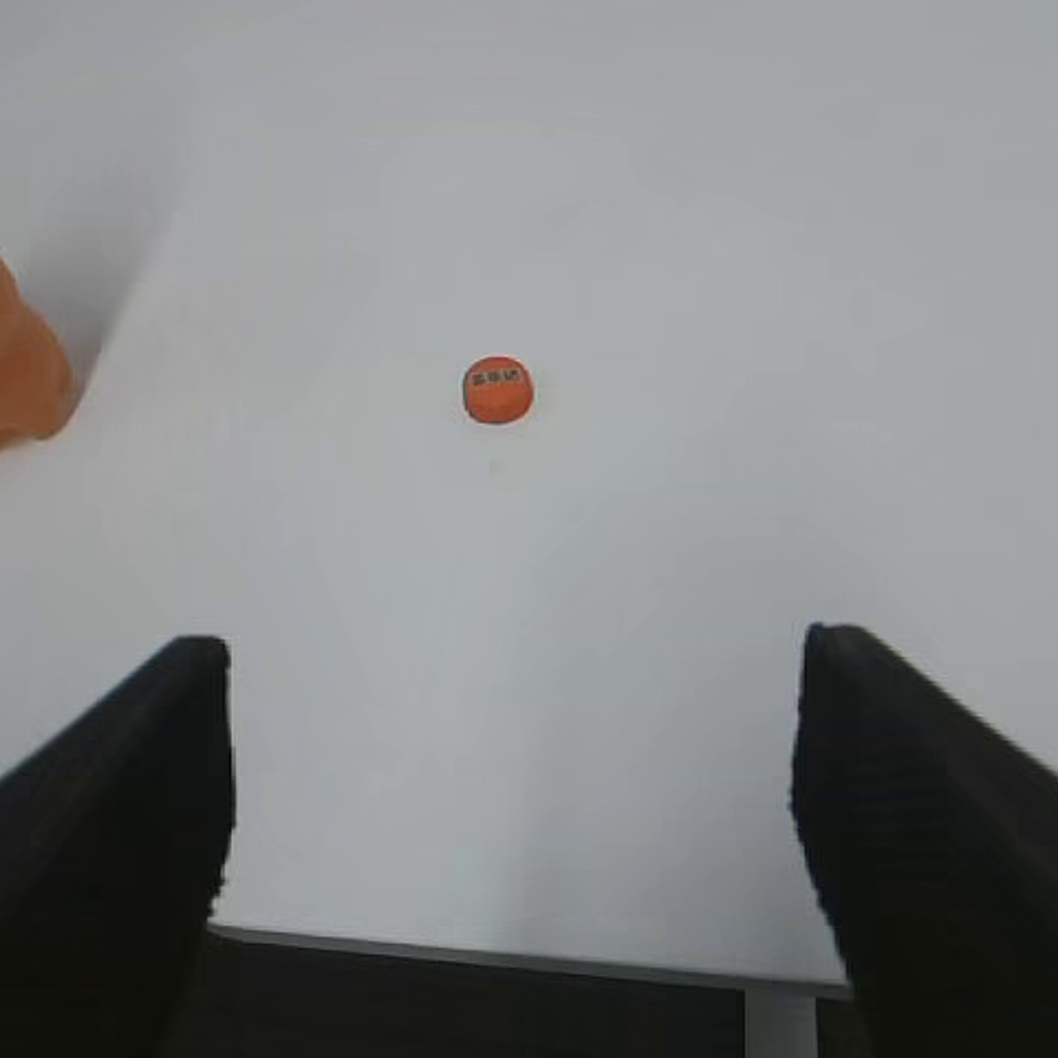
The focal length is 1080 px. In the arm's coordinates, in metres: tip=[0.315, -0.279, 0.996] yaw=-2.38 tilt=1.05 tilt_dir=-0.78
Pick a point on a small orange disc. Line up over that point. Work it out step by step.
Small orange disc: at (497, 386)
Going straight down, the gripper lands at: (543, 1055)
Offset right in the picture: about -0.012 m
Offset up in the picture: about 0.247 m
Picture right, in the arm's axes = (cos(yaw), sin(yaw)) = (cos(-2.38), sin(-2.38)) = (-0.724, -0.690)
Picture up, in the arm's axes = (-sin(yaw), cos(yaw)) = (0.690, -0.724)
Move = offset right * picture right + offset up * picture up = -0.012 * (-0.724, -0.690) + 0.247 * (0.690, -0.724) = (0.179, -0.171) m
New position = tip + move = (0.315, -0.279) + (0.179, -0.171) = (0.494, -0.450) m
Distance to move = sqrt(0.179^2 + (-0.171)^2) = 0.248 m
Lined up before the move (within 0.02 m)? 0.248 >= 0.02, so no
